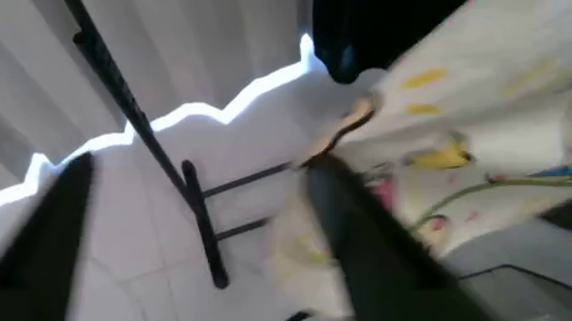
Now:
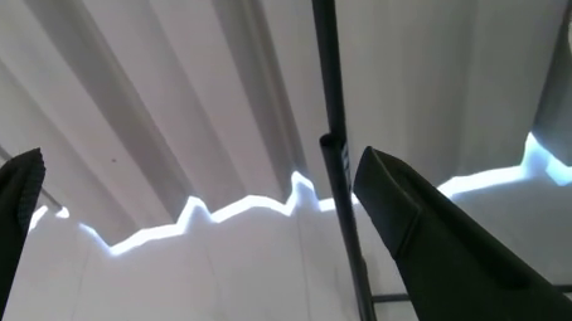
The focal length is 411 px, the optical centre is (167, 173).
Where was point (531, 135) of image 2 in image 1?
[300, 32]
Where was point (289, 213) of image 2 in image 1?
[126, 140]
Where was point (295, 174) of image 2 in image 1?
hidden
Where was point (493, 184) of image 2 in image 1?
[282, 79]
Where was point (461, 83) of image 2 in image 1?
out of view
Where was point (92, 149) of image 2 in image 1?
out of view
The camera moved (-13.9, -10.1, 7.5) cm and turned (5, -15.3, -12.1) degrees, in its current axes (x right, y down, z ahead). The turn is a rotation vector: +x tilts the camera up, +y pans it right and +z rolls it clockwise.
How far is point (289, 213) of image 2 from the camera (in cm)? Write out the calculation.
Same point in image 1: (126, 140)
Lens distortion: small
With the camera's turn undone = (126, 140) rotated by (-5, 15.3, 12.1) degrees = (240, 179)
Parallax in x = 240 − 289 = -49 px
Pixels from centre = 240 − 167 = 73 px
Depth = (focal length × move right − pixels from centre × move ahead) / parallax = (411 × (-13.9) − 73 × 7.5) / (-49) = (-5712.9 − 547.5) / (-49) = -6260.4 / (-49) = 127.8 cm
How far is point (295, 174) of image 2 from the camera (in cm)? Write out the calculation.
Same point in image 1: hidden, so can't triangulate
Depth ≈ 124.5 cm
